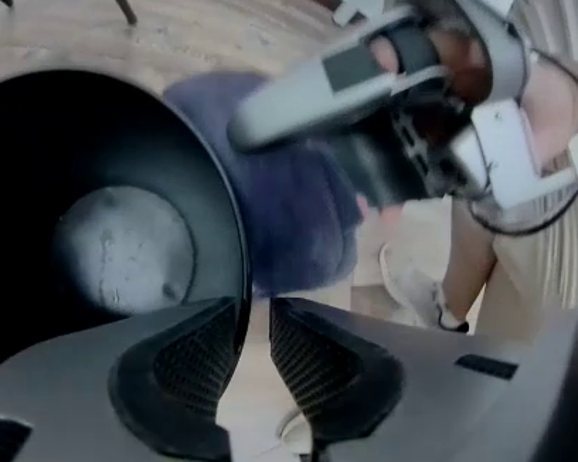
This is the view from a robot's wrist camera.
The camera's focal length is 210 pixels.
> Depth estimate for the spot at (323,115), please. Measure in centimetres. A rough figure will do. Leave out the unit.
8
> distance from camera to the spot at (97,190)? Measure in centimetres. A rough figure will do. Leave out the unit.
11
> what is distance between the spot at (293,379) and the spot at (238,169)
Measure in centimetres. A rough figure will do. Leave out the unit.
11
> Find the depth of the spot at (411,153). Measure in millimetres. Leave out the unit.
117
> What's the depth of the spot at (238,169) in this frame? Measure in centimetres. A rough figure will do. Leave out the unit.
10
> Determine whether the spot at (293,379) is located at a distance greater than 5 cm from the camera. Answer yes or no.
Yes.
